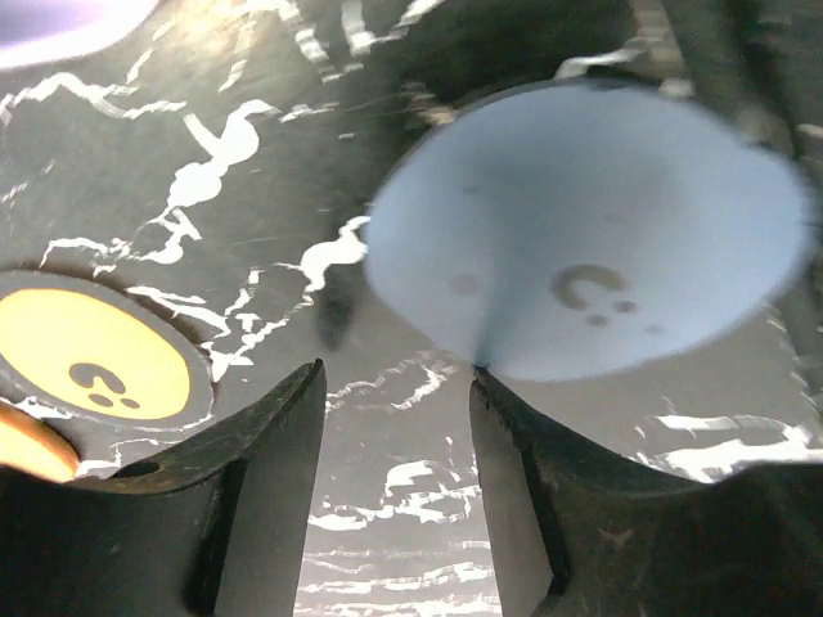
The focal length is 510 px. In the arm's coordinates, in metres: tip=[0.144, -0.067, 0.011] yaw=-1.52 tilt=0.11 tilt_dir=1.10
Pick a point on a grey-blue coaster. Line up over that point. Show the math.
Grey-blue coaster: at (581, 230)
Spot straight below the gripper: (397, 366)
Gap right in the picture ≈ 0.039 m
Gap up in the picture ≈ 0.059 m
Picture right, in the arm's axes = (cos(yaw), sin(yaw)) = (cos(-1.52), sin(-1.52)) = (0.051, -0.999)
Picture up, in the arm's axes = (-sin(yaw), cos(yaw)) = (0.999, 0.051)
Move = gap right * picture right + gap up * picture up = 0.039 * (0.051, -0.999) + 0.059 * (0.999, 0.051) = (0.061, -0.036) m
New position = tip + move = (0.144, -0.067) + (0.061, -0.036) = (0.205, -0.103) m
Length of the move = sqrt(0.061^2 + (-0.036)^2) = 0.071 m
Already lined up (within 0.02 m)? 0.071 >= 0.02, so no
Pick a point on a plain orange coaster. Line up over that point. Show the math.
Plain orange coaster: at (32, 449)
Spot straight below the gripper: (397, 366)
Gap right in the picture ≈ -0.161 m
Gap up in the picture ≈ -0.079 m
Picture right, in the arm's axes = (cos(yaw), sin(yaw)) = (cos(-1.52), sin(-1.52)) = (0.051, -0.999)
Picture up, in the arm's axes = (-sin(yaw), cos(yaw)) = (0.999, 0.051)
Move = gap right * picture right + gap up * picture up = -0.161 * (0.051, -0.999) + (-0.079) * (0.999, 0.051) = (-0.087, 0.157) m
New position = tip + move = (0.144, -0.067) + (-0.087, 0.157) = (0.057, 0.090) m
Length of the move = sqrt((-0.087)^2 + 0.157^2) = 0.179 m
Already lined up (within 0.02 m)? 0.179 >= 0.02, so no
